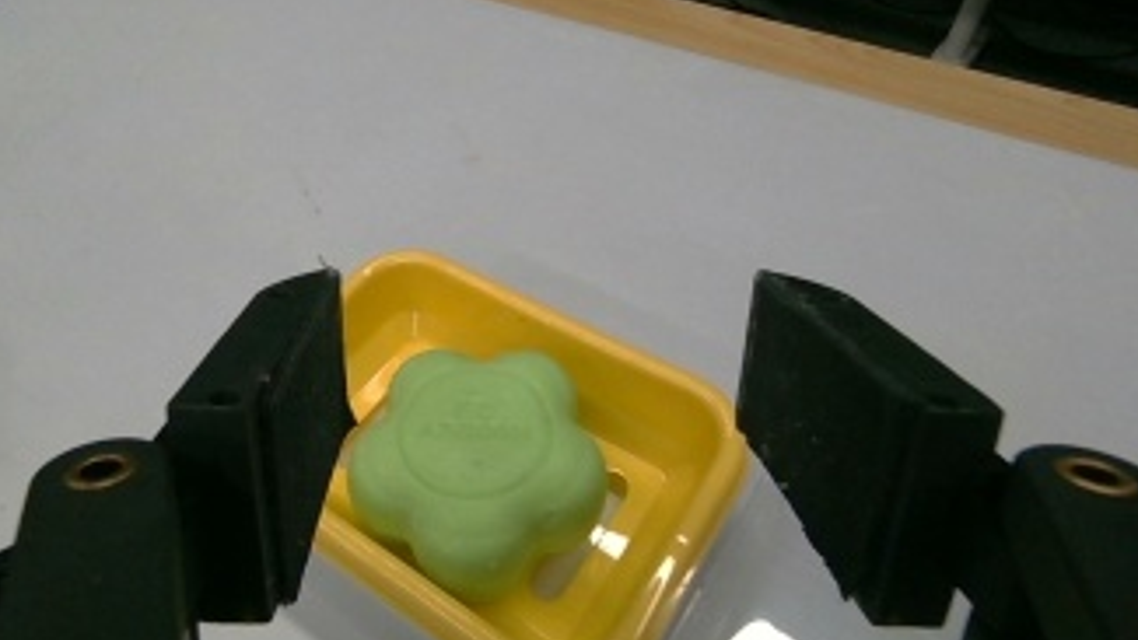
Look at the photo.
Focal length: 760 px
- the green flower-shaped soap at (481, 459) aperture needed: 2.4 inches
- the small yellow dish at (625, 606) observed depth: 6.8 inches
